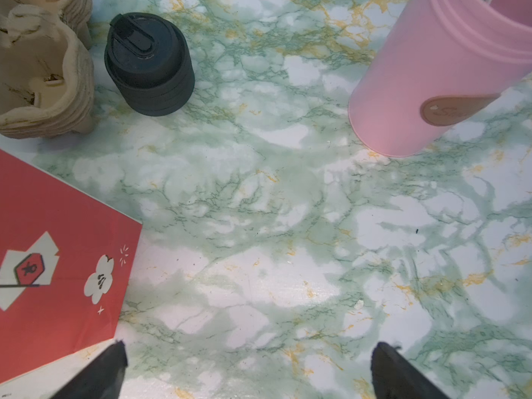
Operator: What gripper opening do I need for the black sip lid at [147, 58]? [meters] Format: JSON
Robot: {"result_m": 0.086}
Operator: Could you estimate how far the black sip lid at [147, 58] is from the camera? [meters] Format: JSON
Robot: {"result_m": 0.256}
